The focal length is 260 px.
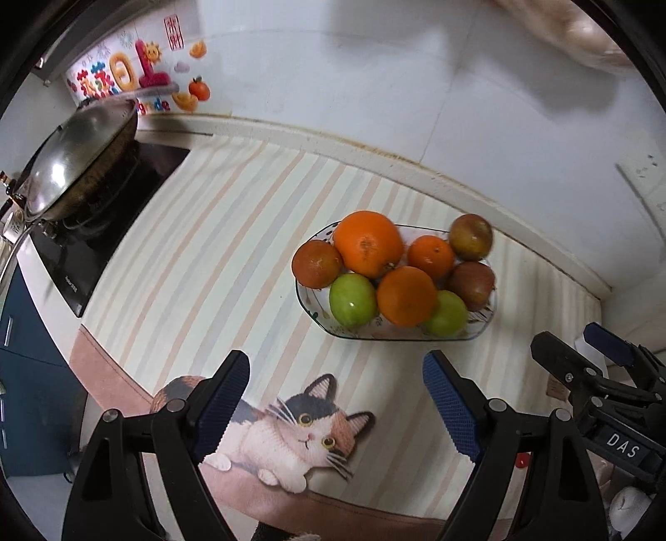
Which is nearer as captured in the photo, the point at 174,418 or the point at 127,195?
the point at 174,418

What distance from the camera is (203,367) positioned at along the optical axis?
28.1 cm

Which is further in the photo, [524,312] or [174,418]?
[524,312]

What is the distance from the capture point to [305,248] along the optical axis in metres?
0.27

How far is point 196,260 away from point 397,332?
29.3 cm

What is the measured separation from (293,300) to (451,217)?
0.29 meters

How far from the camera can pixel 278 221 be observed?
36.3cm

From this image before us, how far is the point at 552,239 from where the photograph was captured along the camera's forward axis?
0.34m

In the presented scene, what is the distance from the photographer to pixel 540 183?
0.887 feet

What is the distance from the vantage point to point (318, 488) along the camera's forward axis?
23.3 cm

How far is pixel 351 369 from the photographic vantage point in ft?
0.96

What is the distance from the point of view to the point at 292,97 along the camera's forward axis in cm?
33.0

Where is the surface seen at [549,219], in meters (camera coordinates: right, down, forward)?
(0.368, -0.107, 0.311)

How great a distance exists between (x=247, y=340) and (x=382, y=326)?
16.7cm

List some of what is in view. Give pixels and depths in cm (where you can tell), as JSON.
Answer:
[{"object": "oval patterned plate", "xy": [400, 335], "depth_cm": 28.5}, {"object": "black hob", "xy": [104, 232]}, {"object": "lidded wok", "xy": [79, 162]}]

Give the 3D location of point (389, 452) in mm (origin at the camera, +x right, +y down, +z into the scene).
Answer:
(67, 206, 255)

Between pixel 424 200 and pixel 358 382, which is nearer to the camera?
pixel 358 382

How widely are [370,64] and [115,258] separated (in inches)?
19.70
